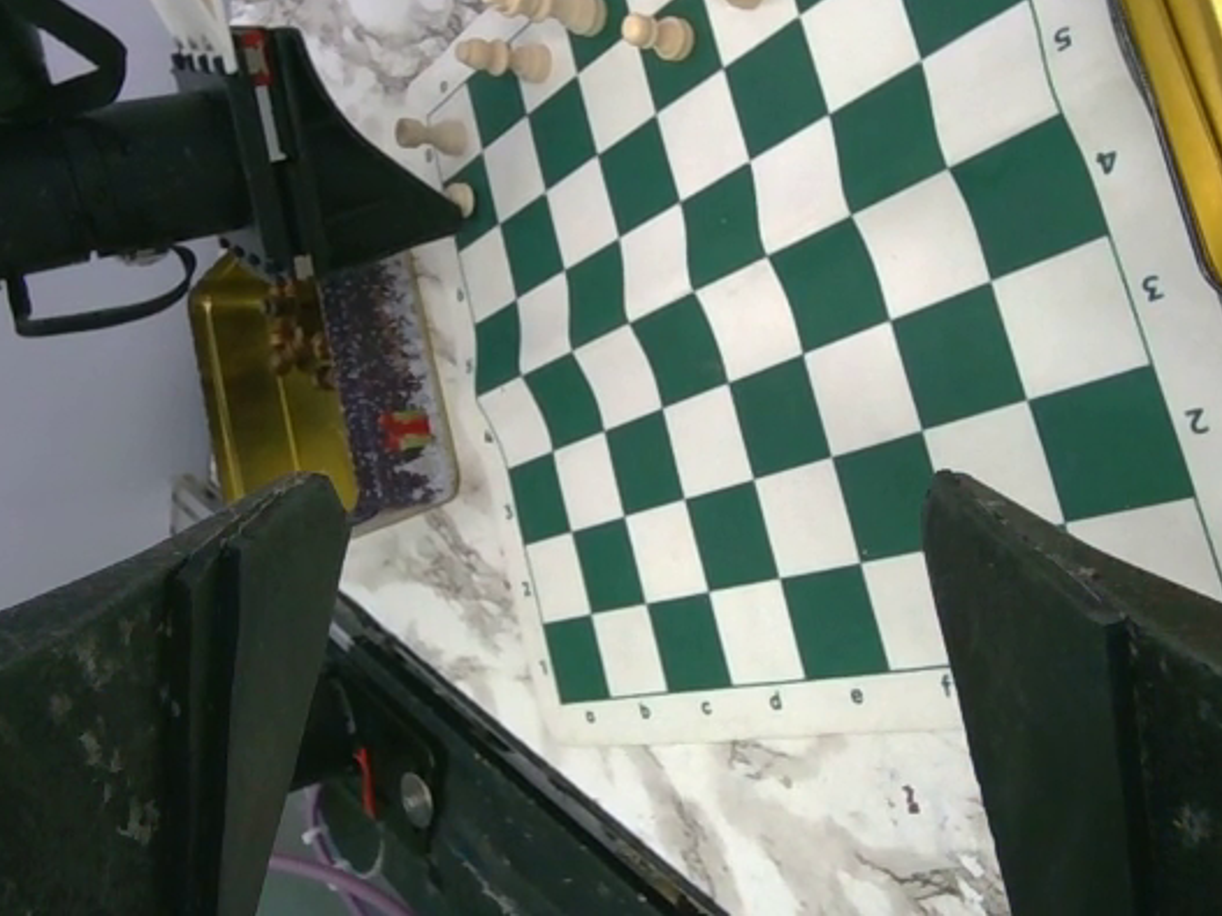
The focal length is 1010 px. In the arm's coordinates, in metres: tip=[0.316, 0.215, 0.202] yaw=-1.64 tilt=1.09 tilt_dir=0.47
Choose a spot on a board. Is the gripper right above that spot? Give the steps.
Board: pixel (833, 277)
Going straight down, the gripper lands at: (1115, 425)
Gap right in the image: about -0.092 m
Gap up in the image: about 0.047 m
Image right, in the arm's axes = (cos(yaw), sin(yaw)) = (cos(-1.64), sin(-1.64)) = (-0.069, -0.998)
Image up, in the arm's axes = (-sin(yaw), cos(yaw)) = (0.998, -0.069)
Move = gap right * image right + gap up * image up = -0.092 * (-0.069, -0.998) + 0.047 * (0.998, -0.069) = (0.053, 0.089) m
Goal = tip + move = (0.316, 0.215) + (0.053, 0.089) = (0.369, 0.304) m
Length of the move = sqrt(0.053^2 + 0.089^2) = 0.104 m
Lined up (within 0.02 m)? 0.104 >= 0.02, so no
